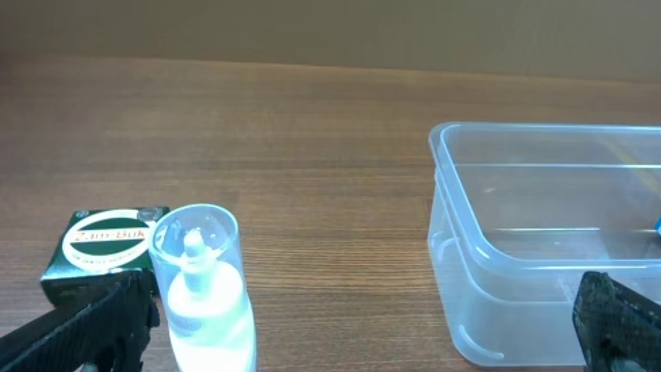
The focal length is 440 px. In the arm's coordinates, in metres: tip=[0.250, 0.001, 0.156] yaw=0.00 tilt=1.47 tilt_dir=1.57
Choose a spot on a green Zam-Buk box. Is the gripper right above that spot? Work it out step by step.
Green Zam-Buk box: pixel (102, 249)
Spot straight below the gripper: below the picture
Error right in the picture ≈ -0.159 m
Error up in the picture ≈ 0.135 m
Picture right, in the arm's axes = (cos(yaw), sin(yaw)) = (cos(0.00), sin(0.00)) = (1.000, 0.000)
Picture up, in the arm's axes = (-sin(yaw), cos(yaw)) = (0.000, 1.000)
Move = error right × picture right + error up × picture up = -0.159 × (1.000, 0.000) + 0.135 × (0.000, 1.000) = (-0.159, 0.135) m
Goal = tip + move = (0.250, 0.001) + (-0.159, 0.135) = (0.091, 0.136) m
Length of the move = √((-0.159)² + 0.135²) = 0.209 m
Lined up (within 0.02 m)? 0.209 ≥ 0.02, so no
